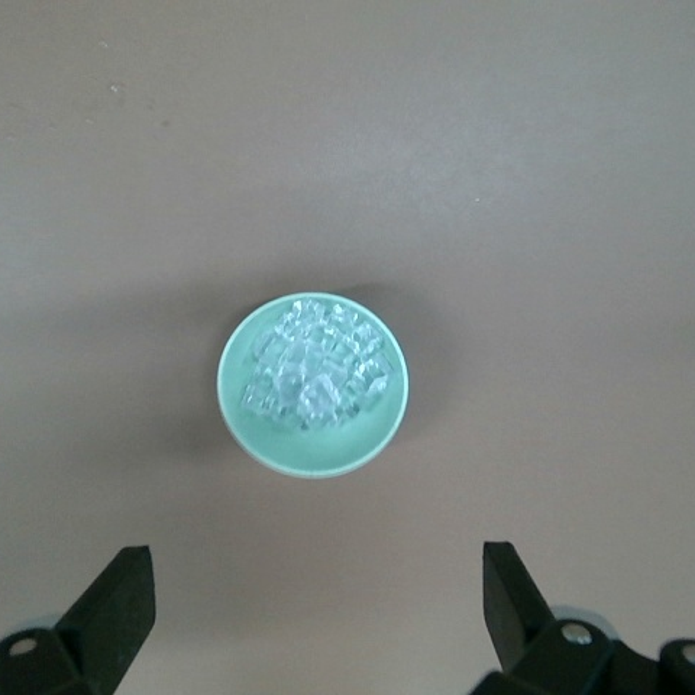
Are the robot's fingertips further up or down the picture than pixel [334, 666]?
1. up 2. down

1

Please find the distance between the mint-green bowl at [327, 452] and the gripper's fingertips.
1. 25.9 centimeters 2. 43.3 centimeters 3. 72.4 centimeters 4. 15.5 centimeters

1

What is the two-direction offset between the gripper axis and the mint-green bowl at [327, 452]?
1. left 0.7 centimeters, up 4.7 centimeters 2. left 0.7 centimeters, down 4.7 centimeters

2

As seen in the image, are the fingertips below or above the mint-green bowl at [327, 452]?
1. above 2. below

2

